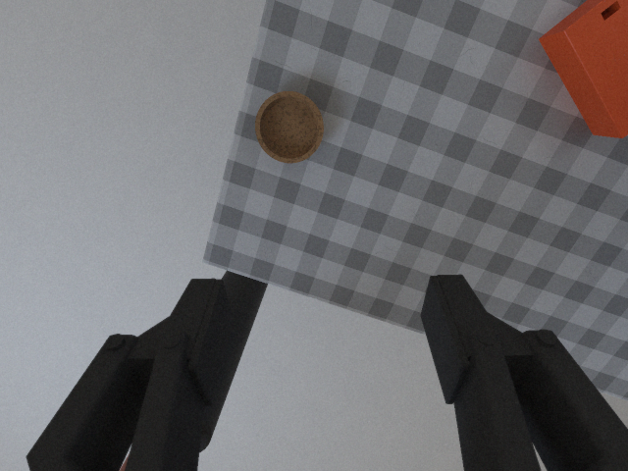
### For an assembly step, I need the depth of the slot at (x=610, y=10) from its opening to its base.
approx. 1 centimeter

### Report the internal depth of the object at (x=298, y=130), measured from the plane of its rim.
approx. 1 centimeter

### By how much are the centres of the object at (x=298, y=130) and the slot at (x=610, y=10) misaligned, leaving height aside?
approx. 22 centimeters

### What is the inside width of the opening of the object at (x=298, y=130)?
approx. 5 centimeters

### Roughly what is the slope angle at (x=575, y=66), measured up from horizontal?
approx. 90 degrees

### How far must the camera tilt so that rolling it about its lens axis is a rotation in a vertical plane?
approx. 69 degrees

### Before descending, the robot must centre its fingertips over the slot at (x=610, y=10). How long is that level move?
approx. 21 centimeters

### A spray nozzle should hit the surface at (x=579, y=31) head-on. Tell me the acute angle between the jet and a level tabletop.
approx. 90 degrees

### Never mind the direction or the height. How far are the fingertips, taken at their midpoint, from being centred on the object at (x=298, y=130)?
approx. 5 centimeters

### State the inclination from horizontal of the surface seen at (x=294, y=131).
approx. 0 degrees

